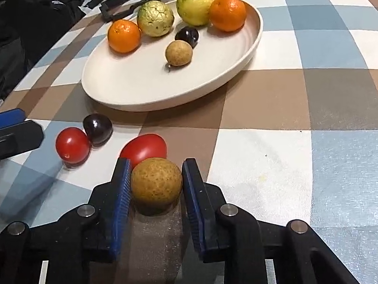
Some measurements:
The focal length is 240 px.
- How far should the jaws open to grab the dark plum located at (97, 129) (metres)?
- approx. 0.024 m
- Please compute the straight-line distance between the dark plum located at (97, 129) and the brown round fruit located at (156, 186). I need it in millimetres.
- approx. 91 mm
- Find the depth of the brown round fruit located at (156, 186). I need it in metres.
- approx. 0.113 m
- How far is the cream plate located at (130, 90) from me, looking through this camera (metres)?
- approx. 0.232 m
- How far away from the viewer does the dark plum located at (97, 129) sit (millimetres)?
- approx. 187 mm
